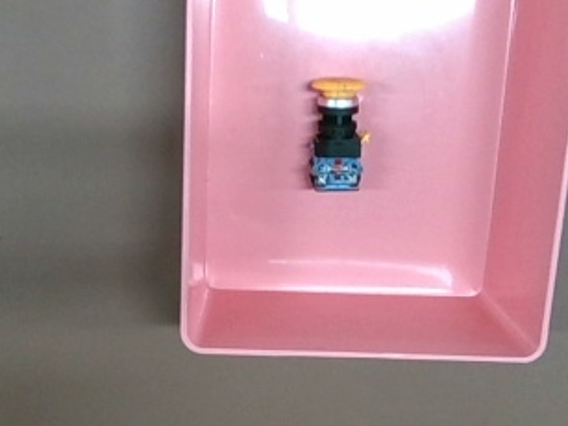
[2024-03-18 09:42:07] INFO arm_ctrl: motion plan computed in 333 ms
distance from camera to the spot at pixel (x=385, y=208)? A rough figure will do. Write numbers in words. Fifty-five centimetres.
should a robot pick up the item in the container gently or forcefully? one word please gently
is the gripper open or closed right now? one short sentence i can't tell, since the gripper isn't visible in the photo.
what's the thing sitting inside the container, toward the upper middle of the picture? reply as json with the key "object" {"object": "push button switch"}
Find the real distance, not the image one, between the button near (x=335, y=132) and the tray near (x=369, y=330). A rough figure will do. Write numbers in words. Fourteen centimetres.
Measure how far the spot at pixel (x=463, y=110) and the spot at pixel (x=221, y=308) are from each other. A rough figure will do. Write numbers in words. Twenty-three centimetres.
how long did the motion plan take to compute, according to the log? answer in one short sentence the motion plan took 333 ms to compute.
